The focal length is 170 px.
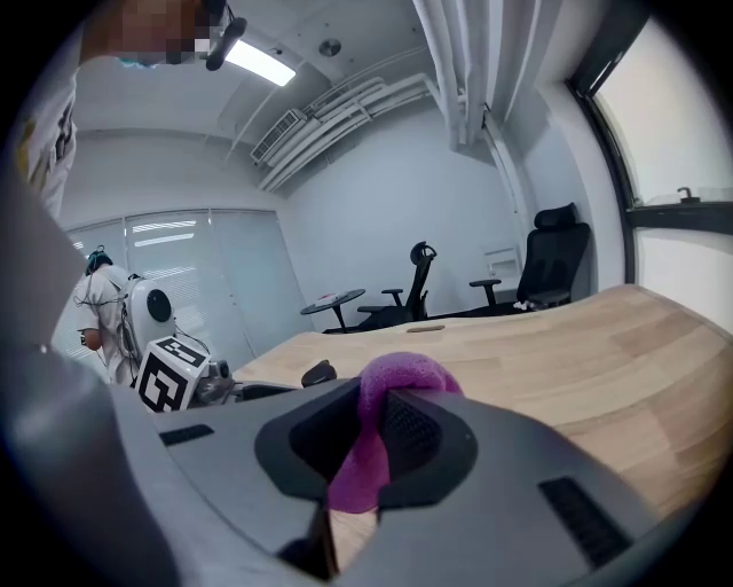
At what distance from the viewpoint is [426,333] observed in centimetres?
46.3

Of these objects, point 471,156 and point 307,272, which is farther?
point 307,272

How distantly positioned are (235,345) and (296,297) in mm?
1129

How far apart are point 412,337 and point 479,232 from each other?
5.673 ft

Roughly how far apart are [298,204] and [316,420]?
3053 mm

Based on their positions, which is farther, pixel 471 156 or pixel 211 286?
pixel 211 286

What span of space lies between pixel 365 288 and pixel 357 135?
210.2 centimetres

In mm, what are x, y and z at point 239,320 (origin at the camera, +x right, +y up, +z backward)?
(-1598, -322, -1810)

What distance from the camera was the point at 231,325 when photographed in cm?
171.7

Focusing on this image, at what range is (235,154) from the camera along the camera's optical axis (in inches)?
69.96

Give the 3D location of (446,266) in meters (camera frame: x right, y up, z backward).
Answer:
(0.855, 0.313, -1.863)

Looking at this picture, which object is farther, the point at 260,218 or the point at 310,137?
the point at 260,218

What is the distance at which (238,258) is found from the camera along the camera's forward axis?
6.217 feet

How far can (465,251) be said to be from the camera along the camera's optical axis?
172.7cm

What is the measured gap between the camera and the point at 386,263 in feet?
7.008

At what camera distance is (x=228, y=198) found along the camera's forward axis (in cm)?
177.2

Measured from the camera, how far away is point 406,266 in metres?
2.048

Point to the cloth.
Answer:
(367, 463)
